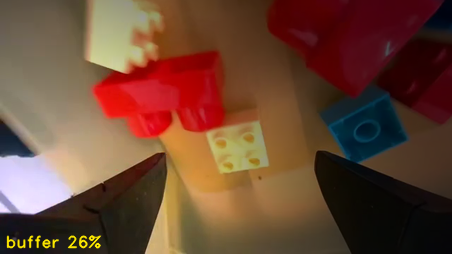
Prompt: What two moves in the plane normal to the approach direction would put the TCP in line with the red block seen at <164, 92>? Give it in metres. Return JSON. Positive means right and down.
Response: {"right_m": -0.041, "down_m": -0.031}

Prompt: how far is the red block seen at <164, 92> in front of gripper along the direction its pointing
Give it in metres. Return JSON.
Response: {"answer_m": 0.016}

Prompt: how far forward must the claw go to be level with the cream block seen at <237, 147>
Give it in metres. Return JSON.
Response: {"answer_m": 0.030}

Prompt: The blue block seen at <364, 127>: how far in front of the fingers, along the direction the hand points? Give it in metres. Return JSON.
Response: {"answer_m": 0.021}

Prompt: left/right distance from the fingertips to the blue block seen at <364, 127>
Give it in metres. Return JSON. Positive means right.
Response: {"right_m": 0.066}

